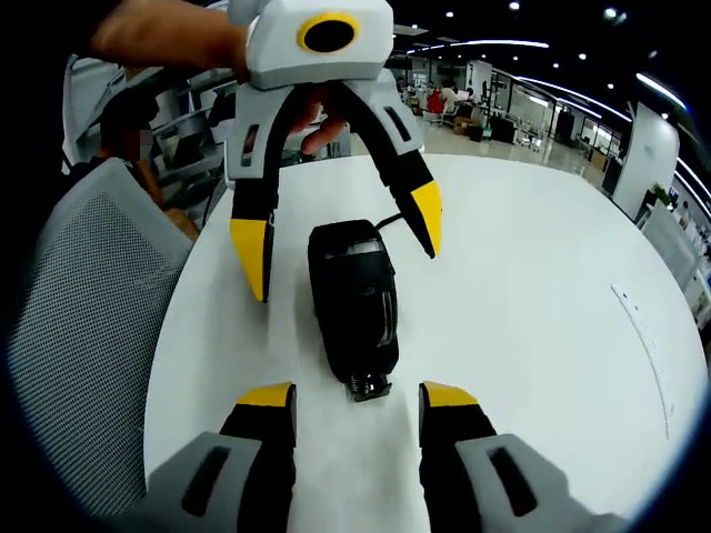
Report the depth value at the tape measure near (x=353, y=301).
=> Approx. 111 mm
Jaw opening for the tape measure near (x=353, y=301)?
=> Approx. 41 mm
